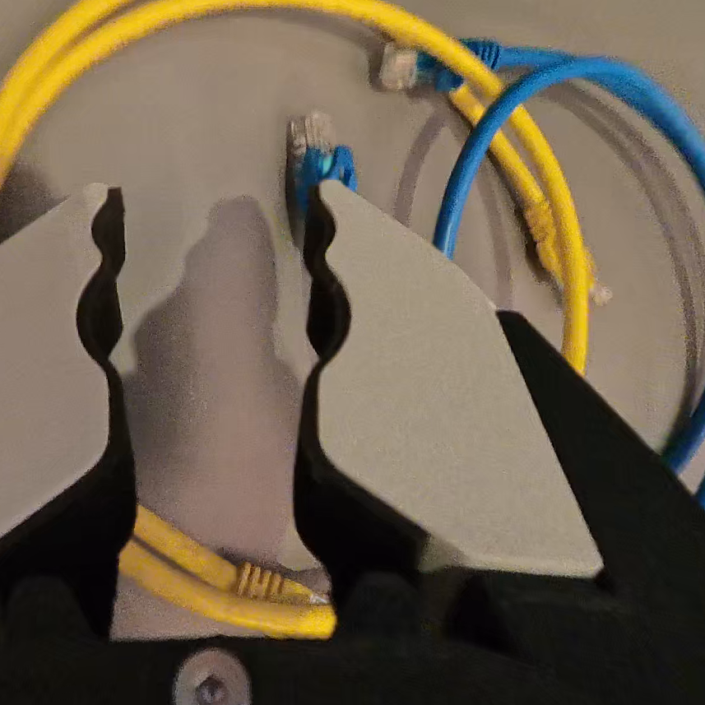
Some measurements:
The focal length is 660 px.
**Question:** For this image, is the camera closer to point (668,58) or not, when compared with point (476,461)? True or false?
**Answer:** False

**Question:** Quick one: depth of point (474,405)? Tell me briefly.
**Answer:** Point (474,405) sits about 8.6 cm away.

**Question:** Find the depth of point (315,144). Tell me briefly.
**Answer:** 18.5 cm or so.

**Question:** Give me the range from the camera to point (241,572). Tell me briefly.
**Answer:** 16.9 cm from the camera.

